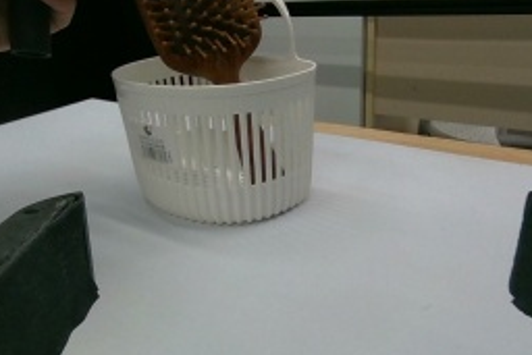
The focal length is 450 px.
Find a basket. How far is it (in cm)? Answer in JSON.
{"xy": [221, 138], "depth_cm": 29.1}
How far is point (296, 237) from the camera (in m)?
0.302
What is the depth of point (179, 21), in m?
0.322
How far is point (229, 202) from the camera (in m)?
0.311
